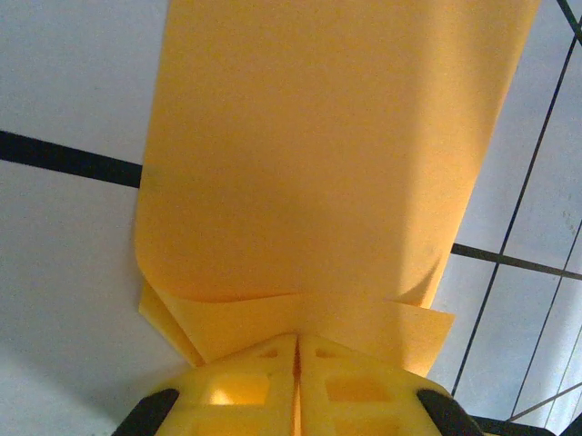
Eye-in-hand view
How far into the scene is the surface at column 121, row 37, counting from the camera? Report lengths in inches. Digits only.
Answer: 2.2
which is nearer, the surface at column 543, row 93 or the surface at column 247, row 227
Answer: surface at column 247, row 227
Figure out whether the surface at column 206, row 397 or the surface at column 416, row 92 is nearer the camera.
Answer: surface at column 206, row 397
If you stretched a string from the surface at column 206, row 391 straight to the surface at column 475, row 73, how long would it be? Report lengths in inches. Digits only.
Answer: 4.4
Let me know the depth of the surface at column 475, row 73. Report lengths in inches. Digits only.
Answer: 4.3
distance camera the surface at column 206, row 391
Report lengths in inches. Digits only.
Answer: 2.5
